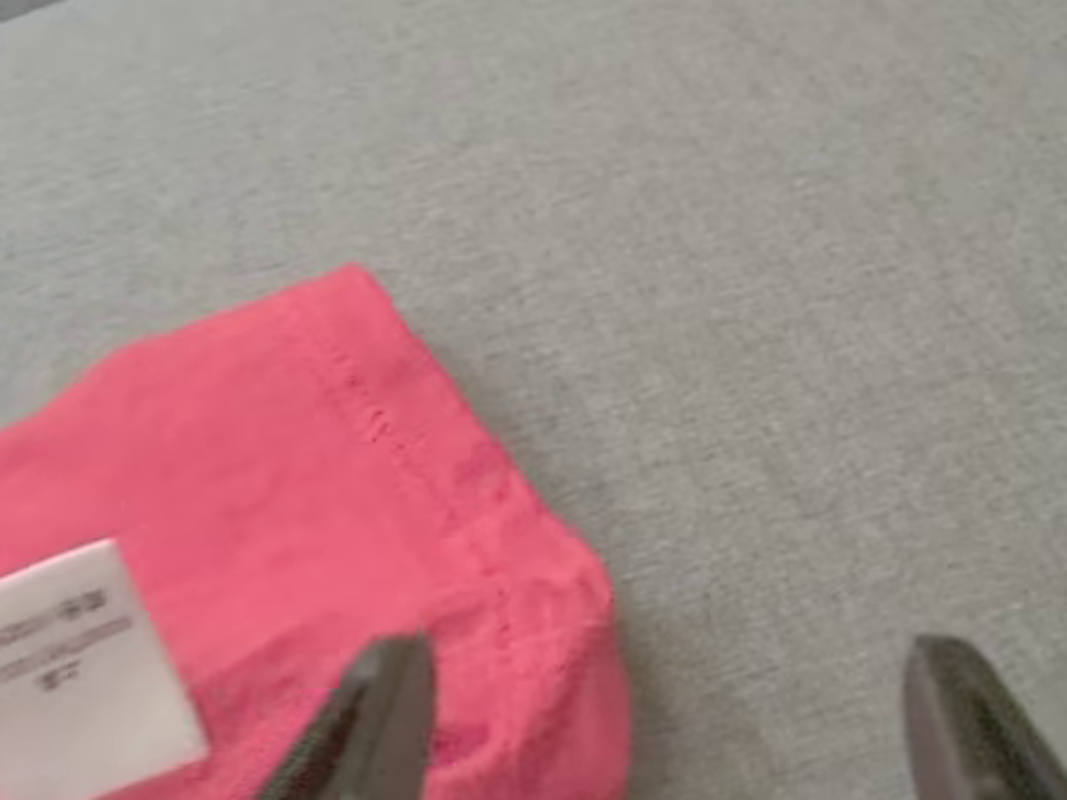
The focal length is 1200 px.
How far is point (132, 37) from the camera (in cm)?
32.2
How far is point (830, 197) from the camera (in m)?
0.241
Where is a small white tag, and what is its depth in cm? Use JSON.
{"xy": [40, 648], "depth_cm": 15.1}
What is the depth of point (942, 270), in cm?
22.6
